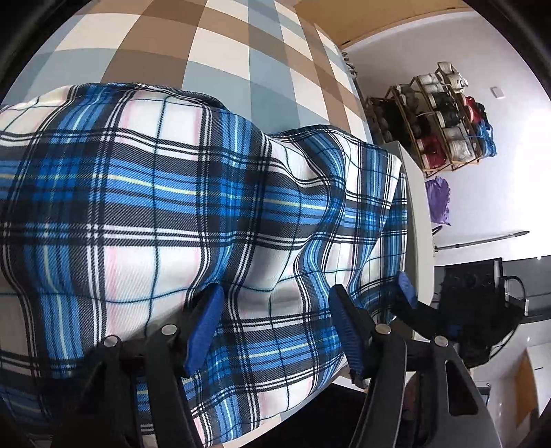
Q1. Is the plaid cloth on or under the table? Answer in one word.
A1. On

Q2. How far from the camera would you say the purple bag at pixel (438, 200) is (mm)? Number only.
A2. 906

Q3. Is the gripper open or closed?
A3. The gripper is open.

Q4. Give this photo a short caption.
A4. Gripper over rumpled plaid fabric

